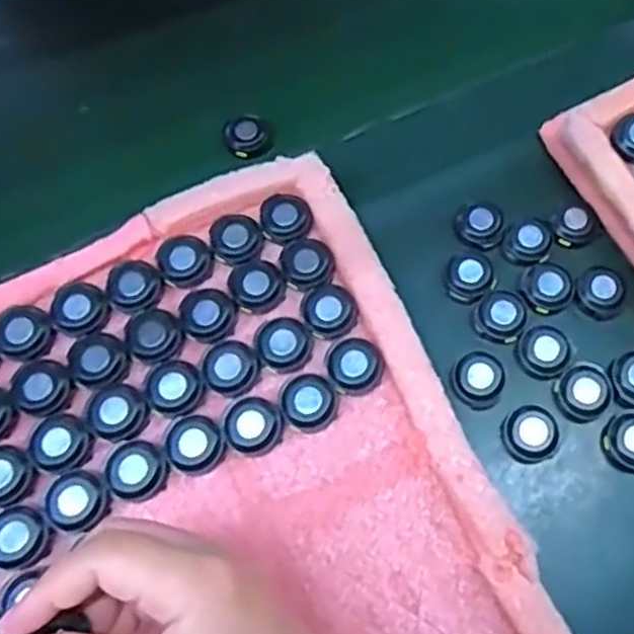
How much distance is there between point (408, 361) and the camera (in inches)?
14.99

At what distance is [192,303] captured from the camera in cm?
40.6

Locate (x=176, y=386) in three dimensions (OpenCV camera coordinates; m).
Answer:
(-0.071, 0.034, 0.395)

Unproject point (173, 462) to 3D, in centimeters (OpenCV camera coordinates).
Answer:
(-7.0, 7.1, 38.8)

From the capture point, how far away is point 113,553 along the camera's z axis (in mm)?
285

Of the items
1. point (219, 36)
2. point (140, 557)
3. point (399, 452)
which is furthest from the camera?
point (219, 36)

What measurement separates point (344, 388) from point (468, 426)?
0.243ft

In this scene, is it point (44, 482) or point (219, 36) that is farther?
point (219, 36)

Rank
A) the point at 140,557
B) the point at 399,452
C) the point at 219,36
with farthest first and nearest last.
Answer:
the point at 219,36, the point at 399,452, the point at 140,557

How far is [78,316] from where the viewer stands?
1.352ft

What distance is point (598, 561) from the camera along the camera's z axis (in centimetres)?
40.1

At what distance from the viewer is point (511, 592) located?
343 millimetres

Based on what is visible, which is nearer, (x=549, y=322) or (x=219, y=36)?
(x=549, y=322)

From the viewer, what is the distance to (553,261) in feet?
1.35

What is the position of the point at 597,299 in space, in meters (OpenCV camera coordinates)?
(0.162, -0.010, 0.400)

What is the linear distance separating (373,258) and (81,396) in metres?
0.17

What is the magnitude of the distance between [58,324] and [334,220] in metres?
0.16

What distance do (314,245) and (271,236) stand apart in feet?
0.08

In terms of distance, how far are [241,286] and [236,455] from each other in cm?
9.0

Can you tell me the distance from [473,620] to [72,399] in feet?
0.76

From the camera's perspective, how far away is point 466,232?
42.3 cm

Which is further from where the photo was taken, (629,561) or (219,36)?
(219,36)

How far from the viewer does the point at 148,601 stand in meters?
0.28
